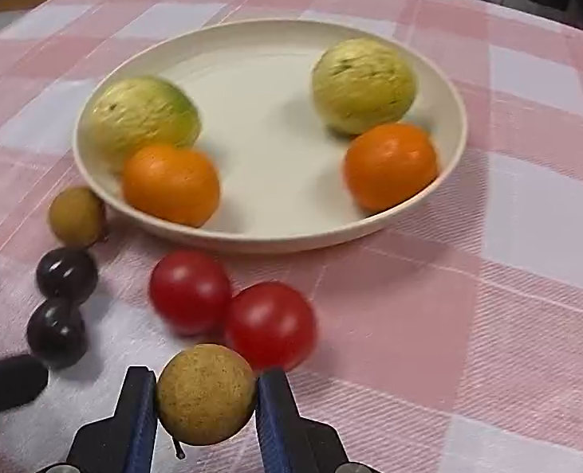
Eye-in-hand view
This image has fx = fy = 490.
In this picture, how far from the camera is the point at (508, 390) in cm? Leave out the unit. 16
How far back from the lens is the point at (256, 67) in cm? Leave out the unit. 30
how far apart the point at (43, 121) and the point at (513, 188)
Report lengths in cm. Leave out the unit. 28
